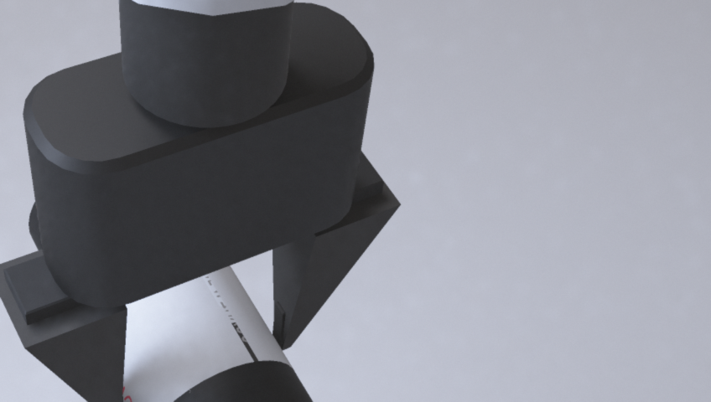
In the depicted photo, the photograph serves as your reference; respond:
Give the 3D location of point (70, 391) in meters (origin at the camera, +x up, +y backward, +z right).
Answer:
(-0.127, -0.831, -0.190)

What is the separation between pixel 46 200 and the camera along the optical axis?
0.316 metres

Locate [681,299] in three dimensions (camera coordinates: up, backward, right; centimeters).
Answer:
(-7.3, -92.9, 24.2)

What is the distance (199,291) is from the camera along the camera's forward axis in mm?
421

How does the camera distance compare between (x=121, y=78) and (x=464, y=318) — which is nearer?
(x=121, y=78)

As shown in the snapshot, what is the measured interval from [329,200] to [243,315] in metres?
0.083

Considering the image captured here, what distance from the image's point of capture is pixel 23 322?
34.5 centimetres

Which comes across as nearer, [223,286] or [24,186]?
[223,286]

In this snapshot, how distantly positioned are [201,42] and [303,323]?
0.548ft

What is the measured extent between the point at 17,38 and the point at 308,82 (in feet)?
3.488

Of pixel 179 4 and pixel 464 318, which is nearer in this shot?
pixel 179 4

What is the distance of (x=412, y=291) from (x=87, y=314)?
1.959ft

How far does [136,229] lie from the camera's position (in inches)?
12.60

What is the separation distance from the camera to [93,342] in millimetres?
358

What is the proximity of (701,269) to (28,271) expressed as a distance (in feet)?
2.334

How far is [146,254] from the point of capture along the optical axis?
1.082ft

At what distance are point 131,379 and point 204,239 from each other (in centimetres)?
9.3

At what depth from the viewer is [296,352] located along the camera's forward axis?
87.0 cm

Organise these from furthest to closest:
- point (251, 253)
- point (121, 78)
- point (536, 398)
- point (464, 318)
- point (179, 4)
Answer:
point (464, 318) > point (536, 398) > point (251, 253) > point (121, 78) > point (179, 4)

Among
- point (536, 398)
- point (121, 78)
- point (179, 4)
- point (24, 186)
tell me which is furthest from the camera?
point (24, 186)

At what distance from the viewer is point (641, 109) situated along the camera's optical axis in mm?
1194

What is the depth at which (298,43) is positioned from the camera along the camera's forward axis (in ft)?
1.090

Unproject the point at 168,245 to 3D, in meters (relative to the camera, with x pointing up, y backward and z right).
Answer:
(-0.012, -0.332, -0.050)
